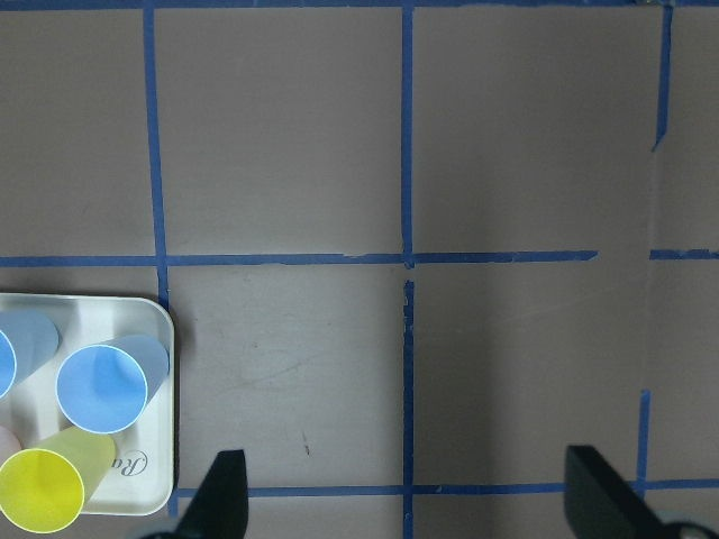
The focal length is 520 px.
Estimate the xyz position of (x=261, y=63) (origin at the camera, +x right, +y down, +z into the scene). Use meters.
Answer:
(-0.094, -0.194, 0.484)

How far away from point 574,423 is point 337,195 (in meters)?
0.331

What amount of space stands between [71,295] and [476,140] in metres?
0.418

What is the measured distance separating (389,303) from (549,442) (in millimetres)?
218

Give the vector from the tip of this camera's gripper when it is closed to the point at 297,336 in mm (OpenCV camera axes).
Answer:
(-77, 7, 354)

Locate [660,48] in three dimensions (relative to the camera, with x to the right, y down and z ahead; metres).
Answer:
(0.279, -0.210, 0.488)

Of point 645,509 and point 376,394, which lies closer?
point 645,509

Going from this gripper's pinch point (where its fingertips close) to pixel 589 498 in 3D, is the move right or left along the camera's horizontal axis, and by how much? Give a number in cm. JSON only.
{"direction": "right", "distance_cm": 4.4}

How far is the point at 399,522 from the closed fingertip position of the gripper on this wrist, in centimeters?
42.8

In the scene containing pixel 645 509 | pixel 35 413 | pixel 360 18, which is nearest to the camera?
pixel 645 509

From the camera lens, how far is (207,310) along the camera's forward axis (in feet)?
1.673

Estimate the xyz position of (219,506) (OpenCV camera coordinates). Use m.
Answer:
(-0.033, 0.054, 0.119)

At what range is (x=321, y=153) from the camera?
1.622 ft

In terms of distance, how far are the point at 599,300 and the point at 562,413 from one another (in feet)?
0.395

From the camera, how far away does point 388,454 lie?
1.733 ft

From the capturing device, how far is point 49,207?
497 millimetres

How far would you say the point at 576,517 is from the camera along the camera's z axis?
138 mm

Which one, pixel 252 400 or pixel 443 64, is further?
pixel 252 400

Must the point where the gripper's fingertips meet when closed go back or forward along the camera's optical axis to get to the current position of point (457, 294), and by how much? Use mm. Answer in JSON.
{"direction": "forward", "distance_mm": 351}

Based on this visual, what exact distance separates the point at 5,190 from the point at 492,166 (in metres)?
0.465

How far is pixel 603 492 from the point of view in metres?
0.121

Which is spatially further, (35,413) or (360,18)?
(35,413)

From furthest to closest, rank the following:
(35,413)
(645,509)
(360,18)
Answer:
1. (35,413)
2. (360,18)
3. (645,509)

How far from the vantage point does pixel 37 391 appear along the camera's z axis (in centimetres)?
51.7

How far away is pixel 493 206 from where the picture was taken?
50.2 cm

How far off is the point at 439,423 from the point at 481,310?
12.2 cm

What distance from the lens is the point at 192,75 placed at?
48.5 cm
